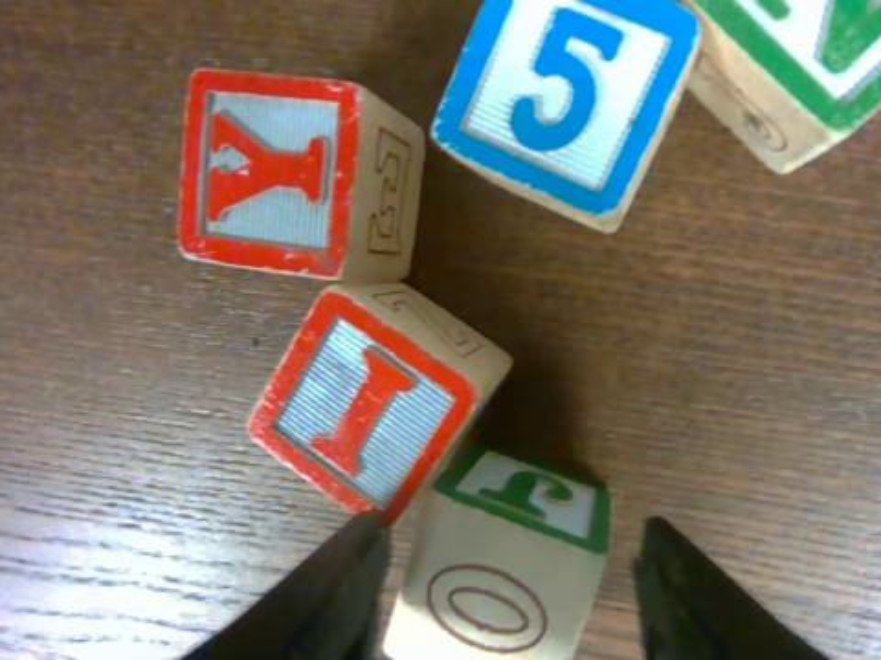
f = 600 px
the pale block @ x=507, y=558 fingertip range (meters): 0.002
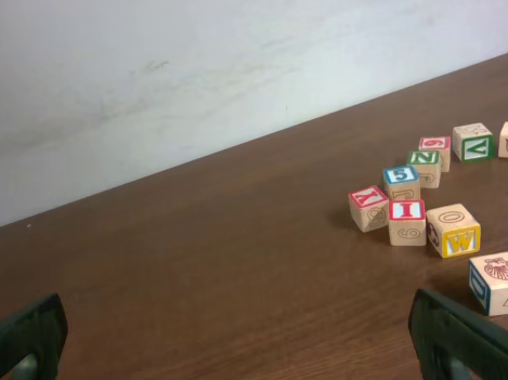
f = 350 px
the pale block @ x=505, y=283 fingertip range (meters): 0.228
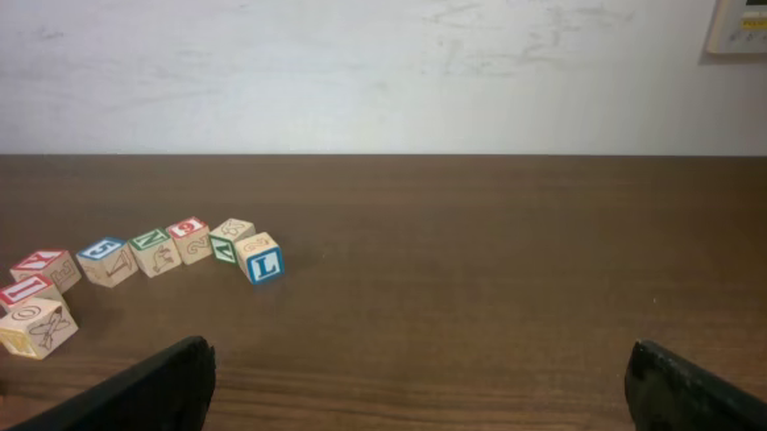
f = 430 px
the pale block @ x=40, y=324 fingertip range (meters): 0.352
